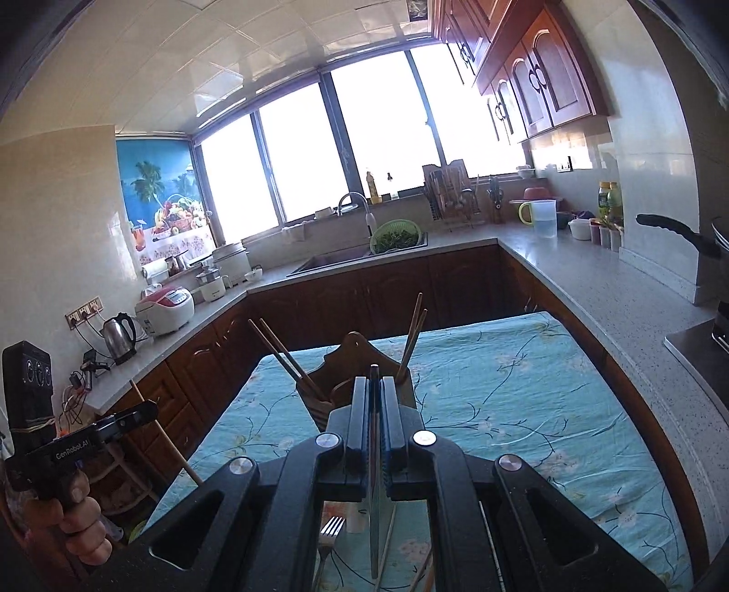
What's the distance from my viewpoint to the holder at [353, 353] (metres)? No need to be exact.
0.37 metres from the camera.
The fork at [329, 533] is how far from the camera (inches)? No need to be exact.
11 inches from the camera.
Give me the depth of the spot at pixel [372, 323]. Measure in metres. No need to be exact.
It's about 1.52 metres away.
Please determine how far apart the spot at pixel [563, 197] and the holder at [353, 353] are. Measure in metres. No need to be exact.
My estimate is 1.68 metres.
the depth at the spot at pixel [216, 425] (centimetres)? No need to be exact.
The depth is 53 centimetres.
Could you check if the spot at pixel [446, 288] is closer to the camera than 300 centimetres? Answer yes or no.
Yes
